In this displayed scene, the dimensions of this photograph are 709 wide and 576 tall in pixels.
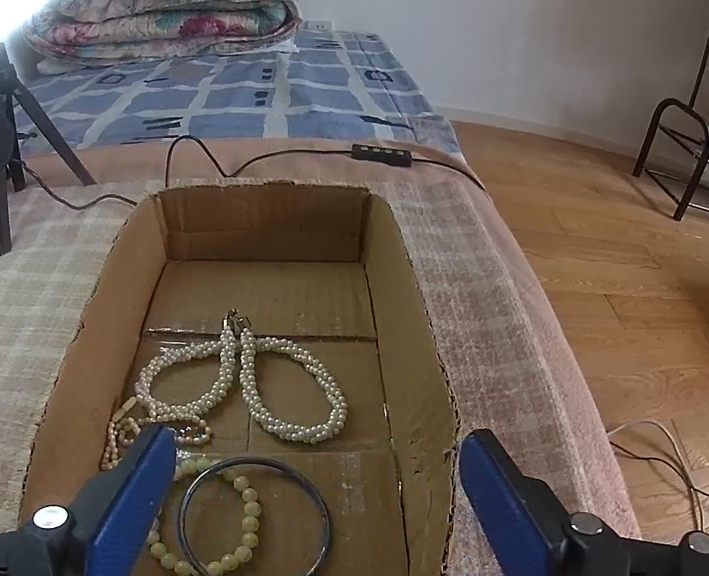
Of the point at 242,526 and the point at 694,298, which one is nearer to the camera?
the point at 242,526

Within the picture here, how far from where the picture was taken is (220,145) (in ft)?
1.639

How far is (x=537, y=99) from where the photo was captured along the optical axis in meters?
1.584

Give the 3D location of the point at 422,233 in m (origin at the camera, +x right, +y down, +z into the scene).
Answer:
(0.061, -0.049, 0.396)

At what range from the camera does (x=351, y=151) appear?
505mm

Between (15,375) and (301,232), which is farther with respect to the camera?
(301,232)

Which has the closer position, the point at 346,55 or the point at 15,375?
the point at 15,375

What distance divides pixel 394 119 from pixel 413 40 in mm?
998

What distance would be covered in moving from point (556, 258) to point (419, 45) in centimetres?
94.2

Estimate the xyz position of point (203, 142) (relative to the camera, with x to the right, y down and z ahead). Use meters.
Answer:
(-0.181, -0.179, 0.504)

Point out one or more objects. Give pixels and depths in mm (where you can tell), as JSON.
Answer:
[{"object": "twisted pearl necklace", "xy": [270, 385]}, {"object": "cardboard box", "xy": [412, 311], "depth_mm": 241}, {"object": "pale bead bracelet", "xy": [216, 523]}, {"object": "dark bangle", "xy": [257, 526]}]

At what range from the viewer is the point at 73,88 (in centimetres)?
76.9

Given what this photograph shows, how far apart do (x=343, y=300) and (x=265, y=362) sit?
7.4 cm

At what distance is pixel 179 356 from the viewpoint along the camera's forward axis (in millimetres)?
255

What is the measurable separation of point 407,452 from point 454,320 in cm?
12.1

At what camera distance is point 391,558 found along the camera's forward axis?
0.598ft

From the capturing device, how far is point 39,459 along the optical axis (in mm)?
142

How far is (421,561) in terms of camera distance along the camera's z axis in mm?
166
